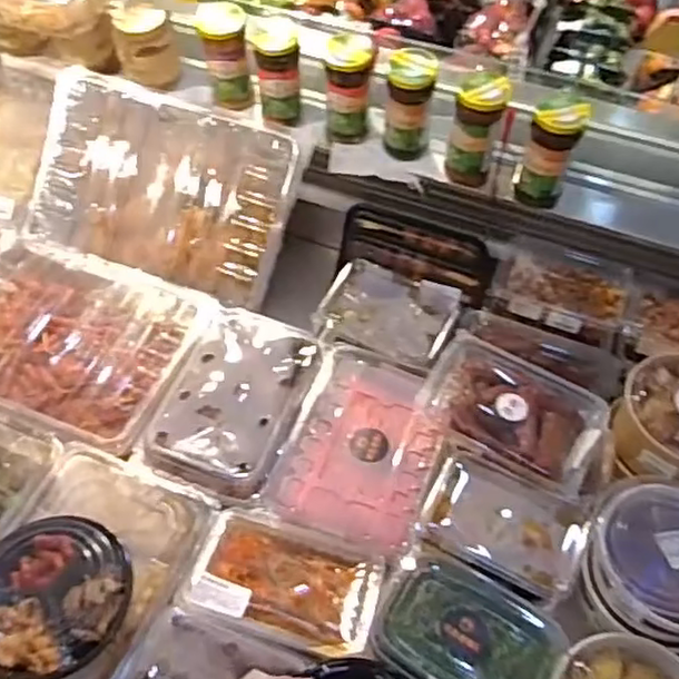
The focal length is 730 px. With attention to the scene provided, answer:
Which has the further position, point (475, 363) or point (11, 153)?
point (11, 153)

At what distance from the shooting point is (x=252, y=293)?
1.030m

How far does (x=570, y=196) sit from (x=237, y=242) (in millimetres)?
958

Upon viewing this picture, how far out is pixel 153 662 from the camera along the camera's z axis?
0.696 m

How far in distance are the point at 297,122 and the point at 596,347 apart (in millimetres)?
533

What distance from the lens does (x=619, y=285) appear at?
1.005 meters

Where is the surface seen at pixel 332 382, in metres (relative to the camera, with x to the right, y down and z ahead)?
(-0.011, 0.058, 0.962)

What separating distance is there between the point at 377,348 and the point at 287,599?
352mm

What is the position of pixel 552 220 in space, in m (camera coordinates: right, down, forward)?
(0.293, -0.162, 1.031)

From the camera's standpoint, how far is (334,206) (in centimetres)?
109.0

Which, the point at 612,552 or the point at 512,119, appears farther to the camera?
the point at 512,119

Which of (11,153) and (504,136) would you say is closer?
(504,136)

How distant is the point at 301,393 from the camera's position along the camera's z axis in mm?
931

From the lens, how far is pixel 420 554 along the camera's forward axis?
82.0 centimetres

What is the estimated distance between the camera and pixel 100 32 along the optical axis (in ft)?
3.646

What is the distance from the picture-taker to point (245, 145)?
1.051 meters

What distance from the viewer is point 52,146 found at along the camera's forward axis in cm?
108.7

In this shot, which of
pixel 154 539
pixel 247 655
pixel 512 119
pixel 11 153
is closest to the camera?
pixel 247 655

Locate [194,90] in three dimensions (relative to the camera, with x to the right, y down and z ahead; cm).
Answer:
(-22.6, -38.1, 111.7)

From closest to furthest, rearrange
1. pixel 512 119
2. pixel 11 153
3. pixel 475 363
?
pixel 475 363 → pixel 512 119 → pixel 11 153

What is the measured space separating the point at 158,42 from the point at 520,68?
0.525 metres

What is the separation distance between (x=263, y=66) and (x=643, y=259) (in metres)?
0.586

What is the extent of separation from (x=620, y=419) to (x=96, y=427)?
67.0 cm
